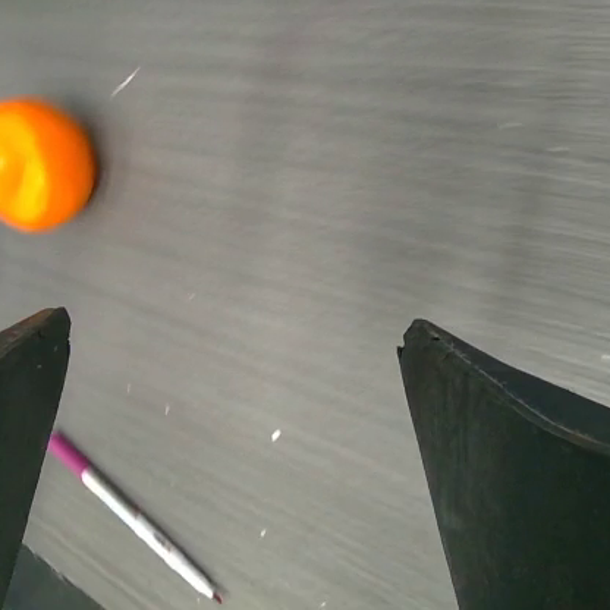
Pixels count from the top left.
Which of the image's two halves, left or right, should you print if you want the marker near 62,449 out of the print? Right
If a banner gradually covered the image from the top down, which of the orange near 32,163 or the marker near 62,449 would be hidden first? The orange
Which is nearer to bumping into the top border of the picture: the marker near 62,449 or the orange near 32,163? The orange
